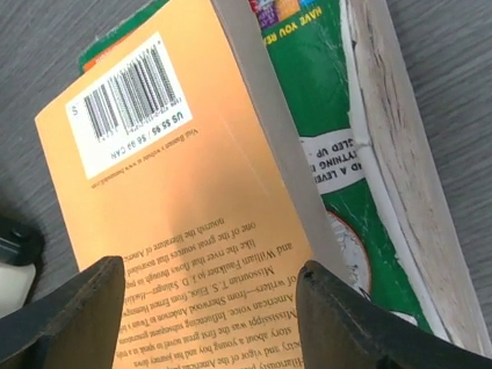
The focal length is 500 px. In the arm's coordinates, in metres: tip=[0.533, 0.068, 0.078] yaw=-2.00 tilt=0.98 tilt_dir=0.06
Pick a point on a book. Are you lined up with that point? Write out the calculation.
Book: at (188, 194)
Spot straight below the gripper: (233, 263)
Error right in the picture ~ -0.018 m
Error up in the picture ~ 0.022 m
Picture right, in the arm's axes = (cos(yaw), sin(yaw)) = (cos(-2.00), sin(-2.00)) = (-0.416, -0.909)
Picture up, in the arm's axes = (-sin(yaw), cos(yaw)) = (0.909, -0.416)
Move = error right * picture right + error up * picture up = -0.018 * (-0.416, -0.909) + 0.022 * (0.909, -0.416) = (0.027, 0.007) m
Target = tip + move = (0.533, 0.068) + (0.027, 0.007) = (0.560, 0.075) m
Length of the move = sqrt(0.027**2 + 0.007**2) = 0.028 m
Lined up (within 0.02 m)? 0.028 >= 0.02, so no
